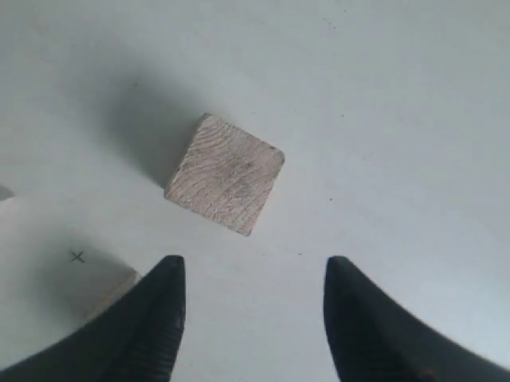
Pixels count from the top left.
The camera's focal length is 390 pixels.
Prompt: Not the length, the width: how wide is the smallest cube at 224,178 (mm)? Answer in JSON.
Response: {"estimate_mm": 47}

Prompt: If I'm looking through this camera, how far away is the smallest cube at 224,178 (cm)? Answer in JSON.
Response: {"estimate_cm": 20}

